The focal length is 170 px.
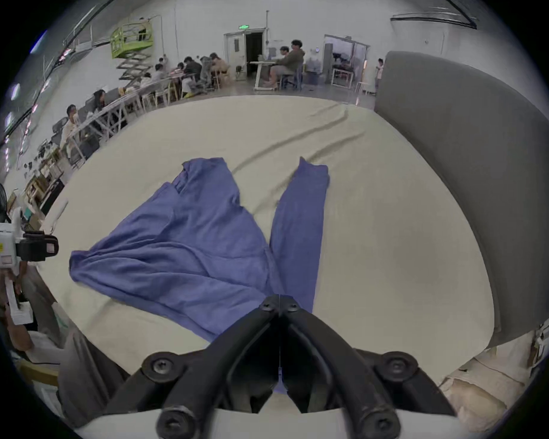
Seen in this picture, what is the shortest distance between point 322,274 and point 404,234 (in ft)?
0.680

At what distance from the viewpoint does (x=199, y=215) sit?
292mm

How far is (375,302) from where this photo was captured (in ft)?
0.690

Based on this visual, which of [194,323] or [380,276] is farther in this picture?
[380,276]

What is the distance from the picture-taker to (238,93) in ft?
10.230

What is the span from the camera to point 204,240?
0.261 metres

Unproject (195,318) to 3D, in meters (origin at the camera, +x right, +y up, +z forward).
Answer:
(-0.111, -0.137, 0.195)

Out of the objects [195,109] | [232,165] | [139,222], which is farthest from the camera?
[195,109]

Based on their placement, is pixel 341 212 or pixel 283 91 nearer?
pixel 341 212

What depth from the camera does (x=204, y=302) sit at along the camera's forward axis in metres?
0.185

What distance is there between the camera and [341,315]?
0.204 m

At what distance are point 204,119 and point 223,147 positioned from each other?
34.2 centimetres

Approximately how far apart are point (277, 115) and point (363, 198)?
1.779 ft

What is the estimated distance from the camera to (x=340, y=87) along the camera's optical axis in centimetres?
454.9

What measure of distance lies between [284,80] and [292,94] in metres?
0.608

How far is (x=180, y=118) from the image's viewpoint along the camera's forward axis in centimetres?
71.7

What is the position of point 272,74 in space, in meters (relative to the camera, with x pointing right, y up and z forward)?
(-0.071, 3.186, 2.844)

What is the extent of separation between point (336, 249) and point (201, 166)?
0.349 meters

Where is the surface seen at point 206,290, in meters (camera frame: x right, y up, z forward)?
(-0.086, -0.089, 0.191)

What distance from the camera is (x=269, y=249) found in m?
0.262

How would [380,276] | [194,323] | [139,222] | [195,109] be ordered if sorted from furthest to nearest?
[195,109], [139,222], [380,276], [194,323]

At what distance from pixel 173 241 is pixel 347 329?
12.15 inches

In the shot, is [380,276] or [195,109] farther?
[195,109]
